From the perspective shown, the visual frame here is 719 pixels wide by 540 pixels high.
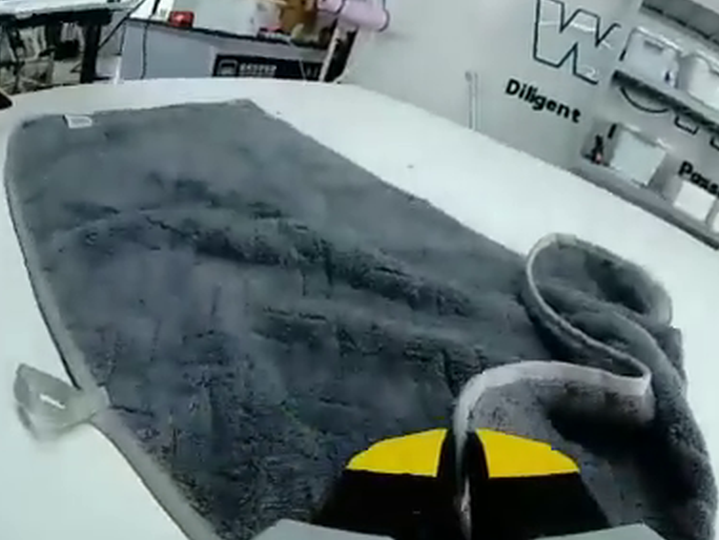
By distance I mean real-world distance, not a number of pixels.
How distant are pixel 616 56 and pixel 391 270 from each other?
197.4 cm

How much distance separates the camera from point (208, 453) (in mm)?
121

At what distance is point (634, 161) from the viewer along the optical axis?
170.4 cm

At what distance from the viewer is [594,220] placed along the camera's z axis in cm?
54.2

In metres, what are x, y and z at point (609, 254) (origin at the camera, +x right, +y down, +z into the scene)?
(0.189, -0.010, 0.265)

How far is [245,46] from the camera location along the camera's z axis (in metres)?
1.91

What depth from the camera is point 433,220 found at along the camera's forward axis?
0.33 metres

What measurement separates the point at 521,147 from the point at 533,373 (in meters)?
2.59

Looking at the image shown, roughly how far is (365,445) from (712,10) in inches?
92.66

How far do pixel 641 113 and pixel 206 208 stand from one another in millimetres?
2596

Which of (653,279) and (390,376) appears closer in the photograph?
(390,376)

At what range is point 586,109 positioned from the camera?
2072 millimetres

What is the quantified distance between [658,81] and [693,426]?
2.00m

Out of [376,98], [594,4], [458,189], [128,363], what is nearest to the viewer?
[128,363]

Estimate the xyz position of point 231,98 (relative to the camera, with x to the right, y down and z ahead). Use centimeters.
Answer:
(-21.1, -25.5, 56.6)

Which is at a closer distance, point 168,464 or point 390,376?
point 168,464

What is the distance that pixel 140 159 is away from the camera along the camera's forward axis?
0.921ft

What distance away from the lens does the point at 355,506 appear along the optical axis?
73 millimetres

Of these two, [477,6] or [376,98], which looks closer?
[376,98]

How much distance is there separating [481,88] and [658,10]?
1.30m

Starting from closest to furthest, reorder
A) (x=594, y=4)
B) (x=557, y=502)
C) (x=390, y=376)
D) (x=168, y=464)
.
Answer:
(x=557, y=502) → (x=168, y=464) → (x=390, y=376) → (x=594, y=4)

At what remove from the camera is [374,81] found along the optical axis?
8.302 feet

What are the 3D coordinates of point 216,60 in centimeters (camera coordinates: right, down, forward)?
(-82.9, -106.9, 185.7)
